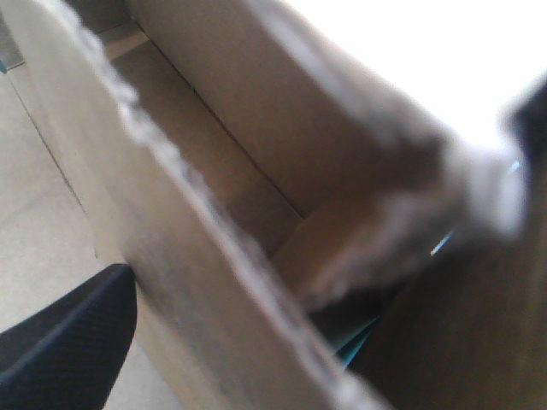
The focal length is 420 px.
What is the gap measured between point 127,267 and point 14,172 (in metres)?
0.19

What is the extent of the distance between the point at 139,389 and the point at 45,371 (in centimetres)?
14.5

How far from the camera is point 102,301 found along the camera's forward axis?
0.10m

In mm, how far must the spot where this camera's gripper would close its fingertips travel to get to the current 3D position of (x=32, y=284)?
169

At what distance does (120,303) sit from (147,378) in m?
0.12

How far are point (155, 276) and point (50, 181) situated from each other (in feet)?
0.63

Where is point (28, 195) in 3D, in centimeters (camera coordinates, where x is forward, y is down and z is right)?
(25.6, 0.6, -14.6)

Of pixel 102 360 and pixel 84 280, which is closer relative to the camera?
pixel 102 360

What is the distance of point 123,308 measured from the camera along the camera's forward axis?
0.11m

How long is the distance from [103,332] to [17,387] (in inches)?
1.31

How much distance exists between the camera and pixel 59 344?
8.2 centimetres

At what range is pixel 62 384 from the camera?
3.28 inches

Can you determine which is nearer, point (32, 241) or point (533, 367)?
point (533, 367)

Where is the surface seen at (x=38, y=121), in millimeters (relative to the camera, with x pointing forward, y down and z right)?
(282, -42, -155)

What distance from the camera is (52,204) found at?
0.25 m

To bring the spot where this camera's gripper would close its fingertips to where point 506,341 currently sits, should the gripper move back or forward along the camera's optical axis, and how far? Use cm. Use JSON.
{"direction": "back", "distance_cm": 3.9}

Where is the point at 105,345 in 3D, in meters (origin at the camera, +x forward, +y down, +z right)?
(0.102, 0.039, -0.040)

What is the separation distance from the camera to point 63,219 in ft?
0.81

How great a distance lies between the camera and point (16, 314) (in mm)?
221

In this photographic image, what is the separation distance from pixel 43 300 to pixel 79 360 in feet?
0.52

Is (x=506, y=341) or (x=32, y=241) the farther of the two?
(x=32, y=241)

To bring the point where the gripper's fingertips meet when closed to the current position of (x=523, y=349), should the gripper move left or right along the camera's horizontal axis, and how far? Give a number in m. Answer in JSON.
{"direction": "right", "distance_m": 0.046}

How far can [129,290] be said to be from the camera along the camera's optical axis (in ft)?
0.38

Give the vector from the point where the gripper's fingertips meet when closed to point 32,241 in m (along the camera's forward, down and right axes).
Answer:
(0.119, 0.000, -0.137)

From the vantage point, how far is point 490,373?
8.5 cm
